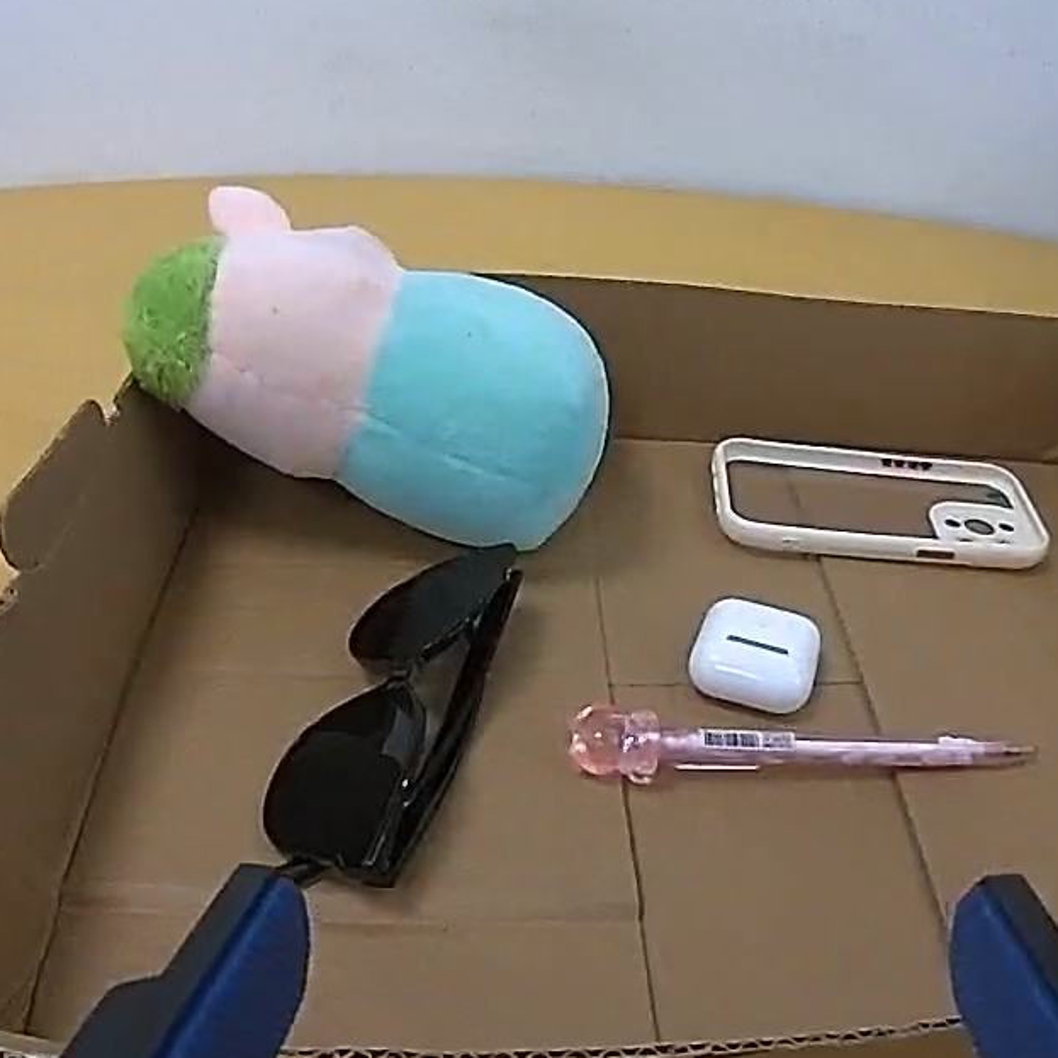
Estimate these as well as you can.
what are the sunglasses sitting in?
The sunglasses are in an open cardboard box.
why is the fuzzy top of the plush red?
It isn't red, the fuzzy top of the plush is green.
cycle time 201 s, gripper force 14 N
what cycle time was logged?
The logged cycle time is 201 s.
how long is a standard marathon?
A standard marathon is about 42.2 km long.
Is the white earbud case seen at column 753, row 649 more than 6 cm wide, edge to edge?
No
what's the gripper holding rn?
nothing, the jaws are open
